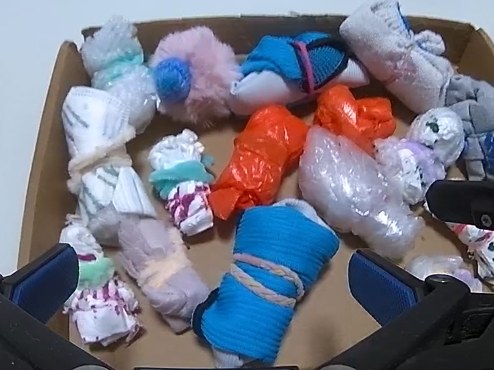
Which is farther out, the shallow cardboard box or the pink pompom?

The pink pompom.

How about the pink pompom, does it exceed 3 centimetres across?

Yes.

